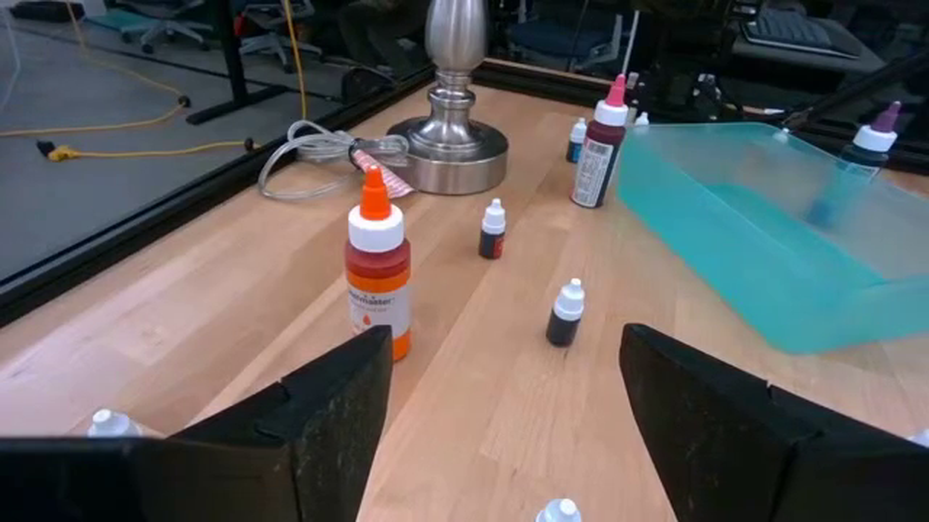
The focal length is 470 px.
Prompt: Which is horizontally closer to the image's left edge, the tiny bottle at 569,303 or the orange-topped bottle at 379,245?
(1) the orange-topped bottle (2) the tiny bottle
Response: (1)

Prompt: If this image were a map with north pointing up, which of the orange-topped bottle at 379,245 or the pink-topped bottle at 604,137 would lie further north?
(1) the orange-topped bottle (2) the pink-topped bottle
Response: (2)

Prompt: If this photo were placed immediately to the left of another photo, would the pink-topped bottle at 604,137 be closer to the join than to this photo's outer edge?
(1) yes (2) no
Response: (1)

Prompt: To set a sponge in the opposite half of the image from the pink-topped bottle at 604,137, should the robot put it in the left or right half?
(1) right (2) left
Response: (2)

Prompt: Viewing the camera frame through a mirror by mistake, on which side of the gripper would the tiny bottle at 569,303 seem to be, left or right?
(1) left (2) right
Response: (1)

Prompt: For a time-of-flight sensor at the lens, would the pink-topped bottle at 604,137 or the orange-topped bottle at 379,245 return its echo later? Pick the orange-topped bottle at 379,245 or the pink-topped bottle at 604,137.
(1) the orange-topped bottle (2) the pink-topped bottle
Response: (2)

